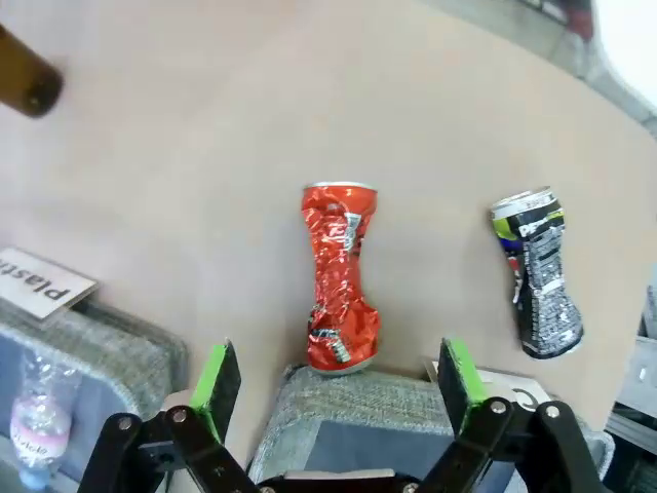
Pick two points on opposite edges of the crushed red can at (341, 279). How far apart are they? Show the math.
Physical span ~ 12.2 cm
Edge pixels: (338, 182), (344, 373)
Span in the image = sqrt((344 - 338)**2 + (373 - 182)**2) = 191 px
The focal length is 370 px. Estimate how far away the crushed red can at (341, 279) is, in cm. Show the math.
Depth = focal length * physical span / span in the image = 370 * 12.2 / 191 = 23.6 cm
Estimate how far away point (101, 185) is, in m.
0.268
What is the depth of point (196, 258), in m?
0.274
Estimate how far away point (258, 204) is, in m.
0.278
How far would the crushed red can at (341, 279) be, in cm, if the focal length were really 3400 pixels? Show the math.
Depth = focal length * physical span / span in the image = 3400 * 12.2 / 191 = 217.2 cm
